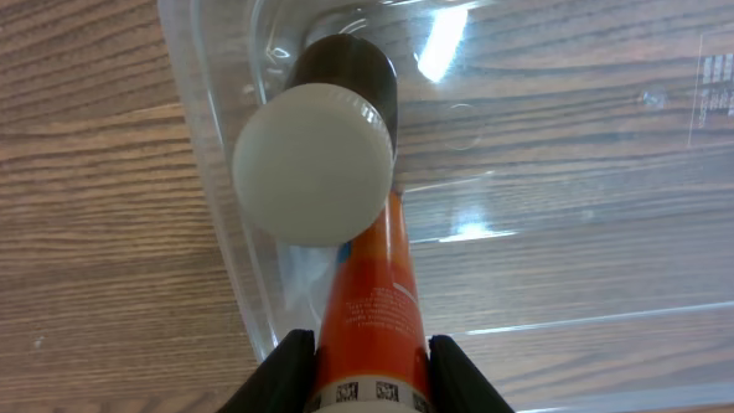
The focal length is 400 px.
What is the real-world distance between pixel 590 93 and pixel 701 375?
7.13 inches

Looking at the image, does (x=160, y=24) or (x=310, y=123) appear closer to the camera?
(x=310, y=123)

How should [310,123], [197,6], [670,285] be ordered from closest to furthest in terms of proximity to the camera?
1. [310,123]
2. [197,6]
3. [670,285]

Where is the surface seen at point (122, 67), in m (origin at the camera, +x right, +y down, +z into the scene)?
(-0.108, -0.061, 0.176)

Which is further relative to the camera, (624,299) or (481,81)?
(624,299)

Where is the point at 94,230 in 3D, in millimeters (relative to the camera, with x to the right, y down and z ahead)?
(-138, 12, 202)

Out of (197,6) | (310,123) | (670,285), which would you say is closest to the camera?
(310,123)

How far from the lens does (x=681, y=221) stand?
0.643 ft

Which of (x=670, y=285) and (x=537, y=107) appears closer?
(x=537, y=107)

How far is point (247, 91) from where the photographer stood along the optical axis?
0.586 ft

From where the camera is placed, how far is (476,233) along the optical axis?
7.87 inches

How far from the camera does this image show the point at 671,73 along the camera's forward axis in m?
0.173

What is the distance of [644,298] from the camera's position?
0.211 metres

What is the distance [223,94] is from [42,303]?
0.517 ft

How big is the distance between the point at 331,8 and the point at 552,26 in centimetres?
9.3

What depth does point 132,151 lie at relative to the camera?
0.619 ft

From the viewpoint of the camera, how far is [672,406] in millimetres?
236

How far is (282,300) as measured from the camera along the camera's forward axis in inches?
8.44

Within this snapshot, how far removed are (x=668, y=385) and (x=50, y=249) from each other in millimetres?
350

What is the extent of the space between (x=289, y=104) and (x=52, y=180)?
189 millimetres

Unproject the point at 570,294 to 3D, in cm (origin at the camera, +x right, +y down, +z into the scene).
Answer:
(10.8, 4.7, 21.1)

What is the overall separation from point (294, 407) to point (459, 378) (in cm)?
3.1

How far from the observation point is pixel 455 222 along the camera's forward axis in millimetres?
198
